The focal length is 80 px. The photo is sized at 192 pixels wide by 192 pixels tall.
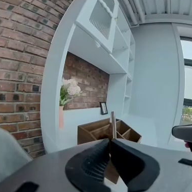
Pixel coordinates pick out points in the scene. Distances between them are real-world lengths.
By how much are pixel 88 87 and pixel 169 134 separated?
143.3 cm

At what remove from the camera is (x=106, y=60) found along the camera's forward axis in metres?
0.581

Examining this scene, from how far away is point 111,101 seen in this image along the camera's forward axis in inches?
35.50

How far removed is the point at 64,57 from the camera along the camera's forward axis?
10.40 inches

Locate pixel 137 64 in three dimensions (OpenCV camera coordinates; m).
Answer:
(0.715, -0.589, 1.202)

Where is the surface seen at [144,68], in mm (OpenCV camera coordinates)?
(818, -490, 1124)

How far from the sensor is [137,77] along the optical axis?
3.880 ft

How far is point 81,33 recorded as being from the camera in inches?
12.76

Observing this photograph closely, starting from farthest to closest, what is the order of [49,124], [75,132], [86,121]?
1. [86,121]
2. [75,132]
3. [49,124]

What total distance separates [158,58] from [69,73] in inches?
55.21

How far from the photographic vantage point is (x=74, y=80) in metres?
0.452

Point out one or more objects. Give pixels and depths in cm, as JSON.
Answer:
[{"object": "container", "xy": [92, 131], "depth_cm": 20.2}]

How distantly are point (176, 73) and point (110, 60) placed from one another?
3.925ft

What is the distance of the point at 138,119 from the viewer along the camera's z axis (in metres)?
0.794

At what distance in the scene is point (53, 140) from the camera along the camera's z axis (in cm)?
28.4

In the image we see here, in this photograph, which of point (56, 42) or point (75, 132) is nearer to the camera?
point (56, 42)

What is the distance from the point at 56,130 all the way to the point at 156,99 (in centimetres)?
132.6

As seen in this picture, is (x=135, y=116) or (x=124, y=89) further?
(x=135, y=116)
